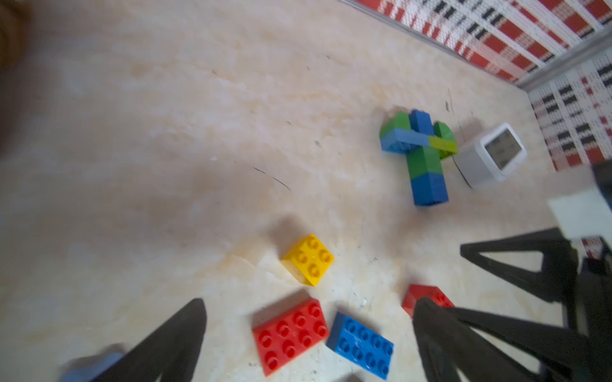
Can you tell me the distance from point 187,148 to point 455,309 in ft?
0.90

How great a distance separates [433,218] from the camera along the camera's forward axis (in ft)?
1.07

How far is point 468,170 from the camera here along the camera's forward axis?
1.214 feet

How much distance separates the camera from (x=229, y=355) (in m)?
0.18

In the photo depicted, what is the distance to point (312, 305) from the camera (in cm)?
20.2

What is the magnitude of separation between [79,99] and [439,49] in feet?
2.16

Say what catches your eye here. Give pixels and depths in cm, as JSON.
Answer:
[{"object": "yellow square brick", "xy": [307, 260], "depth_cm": 18.9}, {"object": "half-built fork", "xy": [421, 155], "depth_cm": 31.3}]

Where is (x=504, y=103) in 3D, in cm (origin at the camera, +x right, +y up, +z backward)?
(48.8, 20.0, -53.6)

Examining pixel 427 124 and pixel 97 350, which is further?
pixel 427 124

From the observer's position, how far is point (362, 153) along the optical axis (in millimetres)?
306

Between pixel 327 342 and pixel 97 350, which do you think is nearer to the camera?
pixel 97 350

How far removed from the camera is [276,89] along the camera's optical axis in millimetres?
278

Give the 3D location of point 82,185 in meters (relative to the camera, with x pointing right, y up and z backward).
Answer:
(-0.186, 0.003, -0.176)

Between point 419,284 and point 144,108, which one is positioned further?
point 419,284

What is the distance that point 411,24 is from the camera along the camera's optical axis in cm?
49.3

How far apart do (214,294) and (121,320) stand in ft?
0.21

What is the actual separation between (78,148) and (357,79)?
34.5cm

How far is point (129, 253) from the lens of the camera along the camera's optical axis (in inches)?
6.92
